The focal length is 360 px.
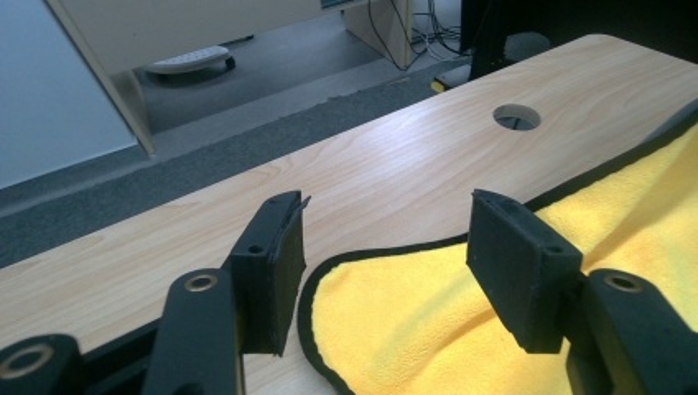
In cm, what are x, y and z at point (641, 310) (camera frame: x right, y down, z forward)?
(4.8, 1.9, 5.7)

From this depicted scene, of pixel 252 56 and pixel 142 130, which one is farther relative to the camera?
pixel 252 56

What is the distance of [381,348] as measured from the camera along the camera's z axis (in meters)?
0.230

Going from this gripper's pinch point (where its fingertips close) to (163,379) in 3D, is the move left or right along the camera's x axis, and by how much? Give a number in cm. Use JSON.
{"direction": "left", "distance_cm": 3.5}

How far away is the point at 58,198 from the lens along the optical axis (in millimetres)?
1222

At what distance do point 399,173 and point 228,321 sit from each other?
0.293m

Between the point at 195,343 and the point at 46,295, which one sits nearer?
the point at 195,343

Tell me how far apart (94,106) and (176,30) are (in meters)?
0.368

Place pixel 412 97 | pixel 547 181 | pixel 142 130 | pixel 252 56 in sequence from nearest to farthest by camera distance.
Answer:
pixel 547 181
pixel 142 130
pixel 412 97
pixel 252 56

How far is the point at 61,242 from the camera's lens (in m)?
1.086

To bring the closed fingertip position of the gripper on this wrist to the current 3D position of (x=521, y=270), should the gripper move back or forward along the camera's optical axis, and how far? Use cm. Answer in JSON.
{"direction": "back", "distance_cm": 3.6}

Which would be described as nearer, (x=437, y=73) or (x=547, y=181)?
(x=547, y=181)

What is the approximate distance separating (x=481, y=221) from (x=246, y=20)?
135.5 cm

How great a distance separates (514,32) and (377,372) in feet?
5.055

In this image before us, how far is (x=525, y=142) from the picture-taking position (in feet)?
1.166

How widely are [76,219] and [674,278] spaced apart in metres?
1.430

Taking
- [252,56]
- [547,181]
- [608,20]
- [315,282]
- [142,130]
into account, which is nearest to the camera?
[315,282]

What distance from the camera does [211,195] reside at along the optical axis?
33.9 cm

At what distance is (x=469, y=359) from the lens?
221 millimetres

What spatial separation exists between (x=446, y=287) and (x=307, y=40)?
1917 millimetres

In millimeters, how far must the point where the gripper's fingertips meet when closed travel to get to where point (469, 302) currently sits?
166

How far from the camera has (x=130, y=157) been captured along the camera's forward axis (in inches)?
51.96

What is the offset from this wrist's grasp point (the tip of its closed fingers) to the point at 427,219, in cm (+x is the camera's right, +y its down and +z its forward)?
(5.6, 1.3, 18.6)

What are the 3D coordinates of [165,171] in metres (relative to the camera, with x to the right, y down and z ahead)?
(-0.654, -0.089, 1.274)

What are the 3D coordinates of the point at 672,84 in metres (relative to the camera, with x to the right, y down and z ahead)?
(0.369, -0.127, 0.402)

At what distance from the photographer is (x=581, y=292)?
0.069m

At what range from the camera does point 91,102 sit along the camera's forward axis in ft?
3.777
